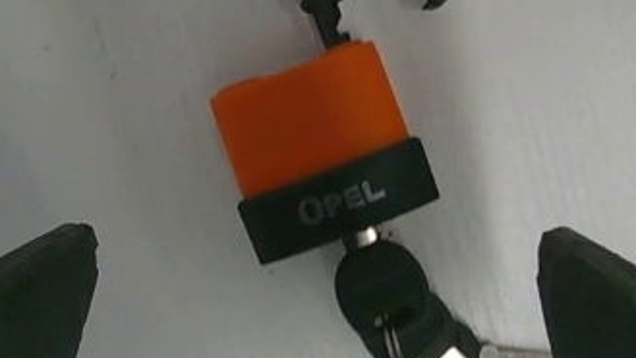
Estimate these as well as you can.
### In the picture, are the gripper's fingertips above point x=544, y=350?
Yes.

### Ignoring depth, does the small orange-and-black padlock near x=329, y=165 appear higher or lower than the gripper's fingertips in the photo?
In the photo, the small orange-and-black padlock near x=329, y=165 appears higher than the gripper's fingertips.

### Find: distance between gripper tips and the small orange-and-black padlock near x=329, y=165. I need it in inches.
I estimate 1.0in.

